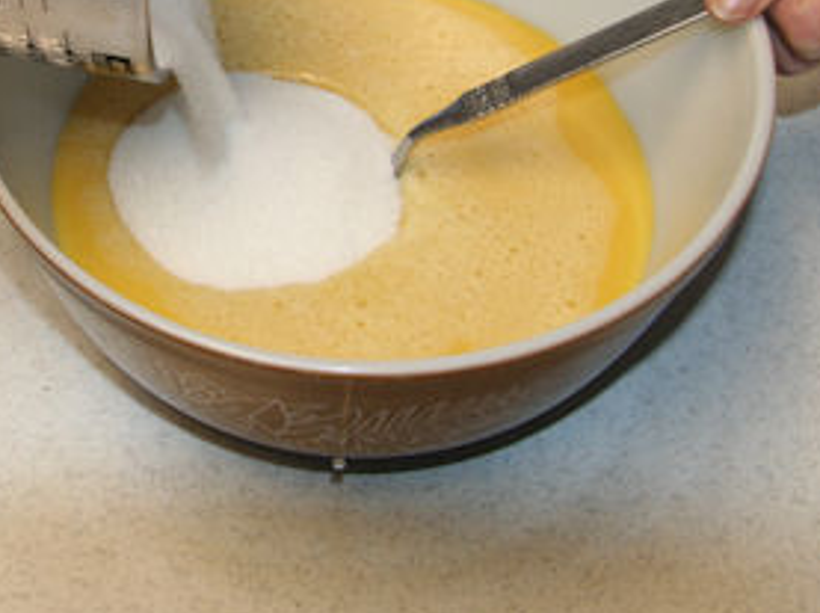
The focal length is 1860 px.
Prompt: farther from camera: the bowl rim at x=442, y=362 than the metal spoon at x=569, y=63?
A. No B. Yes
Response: A.

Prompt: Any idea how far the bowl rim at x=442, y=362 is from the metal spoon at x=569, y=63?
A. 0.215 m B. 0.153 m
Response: B.

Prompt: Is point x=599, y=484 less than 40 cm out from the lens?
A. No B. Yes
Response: A.

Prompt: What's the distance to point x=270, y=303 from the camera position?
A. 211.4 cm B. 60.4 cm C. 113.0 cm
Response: B.

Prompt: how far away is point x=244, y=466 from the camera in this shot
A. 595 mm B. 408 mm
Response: A.

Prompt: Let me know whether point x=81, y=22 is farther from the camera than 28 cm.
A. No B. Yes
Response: B.

